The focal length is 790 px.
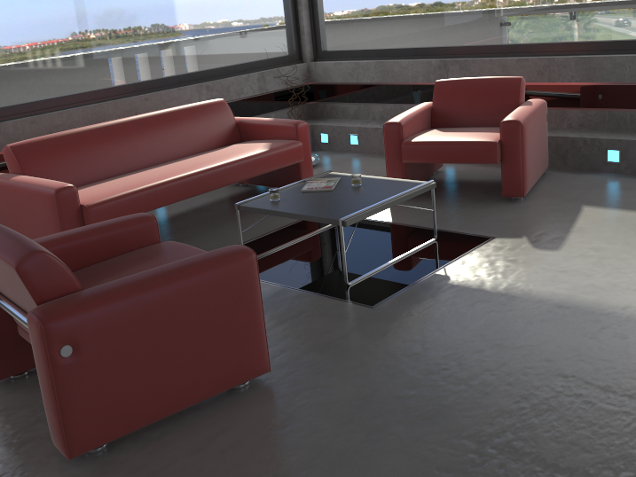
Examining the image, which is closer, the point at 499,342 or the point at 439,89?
the point at 499,342

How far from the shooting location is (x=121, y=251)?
4.27m

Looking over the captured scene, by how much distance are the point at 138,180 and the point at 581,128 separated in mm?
4112

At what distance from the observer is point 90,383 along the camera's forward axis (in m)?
3.20

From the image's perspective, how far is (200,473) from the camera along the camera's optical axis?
313 centimetres

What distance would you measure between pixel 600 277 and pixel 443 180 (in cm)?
269

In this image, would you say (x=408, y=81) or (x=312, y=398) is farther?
(x=408, y=81)

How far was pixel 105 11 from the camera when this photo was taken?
734 centimetres

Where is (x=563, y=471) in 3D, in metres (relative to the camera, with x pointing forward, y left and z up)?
(2.93, -0.90, -0.85)

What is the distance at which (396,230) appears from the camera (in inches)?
231

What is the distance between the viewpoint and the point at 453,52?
26.7ft

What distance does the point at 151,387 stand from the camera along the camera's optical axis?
11.1 feet

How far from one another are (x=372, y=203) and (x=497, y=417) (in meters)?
2.05

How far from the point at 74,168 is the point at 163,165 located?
73 centimetres

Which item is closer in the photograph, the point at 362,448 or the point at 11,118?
the point at 362,448

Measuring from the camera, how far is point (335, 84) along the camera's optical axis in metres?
9.13

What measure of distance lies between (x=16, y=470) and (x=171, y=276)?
1.01 m

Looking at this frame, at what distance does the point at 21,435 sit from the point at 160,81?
5009mm

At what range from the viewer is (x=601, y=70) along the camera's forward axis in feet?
23.2

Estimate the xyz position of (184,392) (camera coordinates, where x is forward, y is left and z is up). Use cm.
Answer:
(349, 59, -68)

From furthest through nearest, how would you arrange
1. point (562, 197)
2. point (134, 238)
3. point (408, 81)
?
point (408, 81) → point (562, 197) → point (134, 238)

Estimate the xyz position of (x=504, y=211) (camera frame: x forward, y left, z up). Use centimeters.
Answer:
(609, -144, 21)

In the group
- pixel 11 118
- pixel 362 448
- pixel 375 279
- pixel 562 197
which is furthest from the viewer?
pixel 11 118
